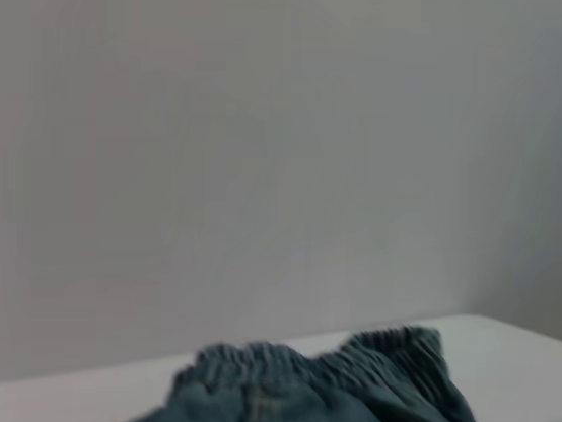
From the camera, how far is the plain grey wall at (270, 116)? Reply in plain English.

Close to 0.524 metres.

Estimate depth: the spot at pixel (43, 353). Reply in plain English.

Maybe 0.446 metres.

how far away is the spot at pixel (366, 119) from the camera in this shot
Reply in plain English.

About 0.594 metres.

Work out how far the spot at pixel (397, 153) is from the camera's viewpoint. Reply in plain English.

It's about 0.630 metres away.

what depth is the spot at pixel (192, 321) at
Reply in plain English.

Roughly 0.520 metres from the viewpoint.

Tell me the distance from the viewpoint to the spot at pixel (52, 400). Reply in plain English.

It's 0.415 metres away.

What's the camera's distance to the spot at pixel (542, 159)? Reply in plain English.

That's 0.797 metres.

What distance is the spot at pixel (90, 418) from the camera at? Reply in plain English.

It's roughly 0.394 metres from the lens.

